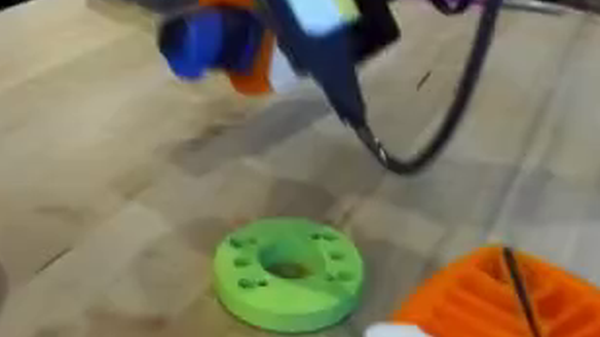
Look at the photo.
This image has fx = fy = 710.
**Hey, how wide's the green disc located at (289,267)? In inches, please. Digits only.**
3.3

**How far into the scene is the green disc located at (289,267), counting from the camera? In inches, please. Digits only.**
17.1

